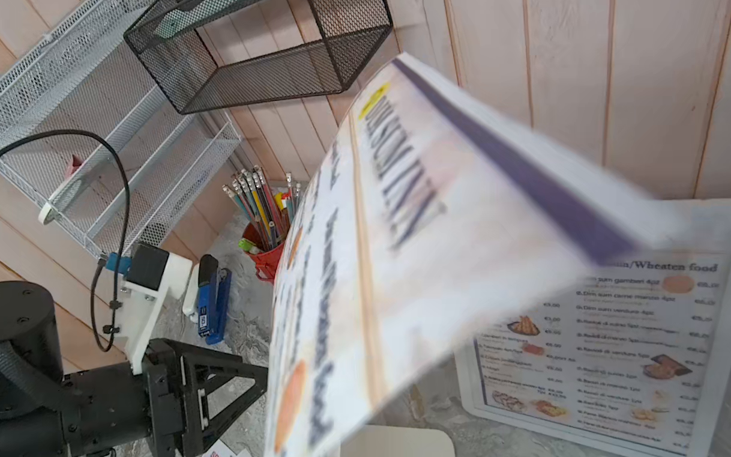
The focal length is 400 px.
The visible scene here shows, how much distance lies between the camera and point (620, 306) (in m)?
0.334

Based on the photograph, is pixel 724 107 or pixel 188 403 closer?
pixel 188 403

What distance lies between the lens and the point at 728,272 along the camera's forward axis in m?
0.295

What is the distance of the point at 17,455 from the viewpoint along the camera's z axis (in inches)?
7.76

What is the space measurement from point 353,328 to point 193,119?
2.376 ft

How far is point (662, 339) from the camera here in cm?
33.3

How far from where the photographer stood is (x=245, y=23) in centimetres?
63.1

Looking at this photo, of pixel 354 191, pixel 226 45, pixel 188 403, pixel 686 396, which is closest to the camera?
pixel 354 191

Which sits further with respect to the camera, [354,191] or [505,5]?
[505,5]

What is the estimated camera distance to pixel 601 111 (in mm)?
527

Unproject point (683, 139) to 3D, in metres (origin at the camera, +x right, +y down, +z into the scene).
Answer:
(0.309, -0.079, 0.514)

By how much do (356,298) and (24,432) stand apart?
10.50 inches

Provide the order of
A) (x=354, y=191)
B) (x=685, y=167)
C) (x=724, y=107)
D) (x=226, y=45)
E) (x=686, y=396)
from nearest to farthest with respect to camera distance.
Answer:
(x=354, y=191)
(x=686, y=396)
(x=724, y=107)
(x=685, y=167)
(x=226, y=45)

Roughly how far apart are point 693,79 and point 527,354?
29.0 centimetres

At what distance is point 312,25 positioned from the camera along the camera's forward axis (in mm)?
588

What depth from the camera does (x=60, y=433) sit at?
21.3 cm

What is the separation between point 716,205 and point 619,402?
0.167m

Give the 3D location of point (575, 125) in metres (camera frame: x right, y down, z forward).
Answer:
(0.228, -0.105, 0.549)

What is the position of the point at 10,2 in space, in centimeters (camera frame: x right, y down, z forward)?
(-52.9, -32.2, 52.3)

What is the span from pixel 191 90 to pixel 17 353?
21.58 inches

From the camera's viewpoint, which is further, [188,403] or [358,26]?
[358,26]

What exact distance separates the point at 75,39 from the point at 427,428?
66.2 centimetres

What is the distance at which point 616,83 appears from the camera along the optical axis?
501 mm
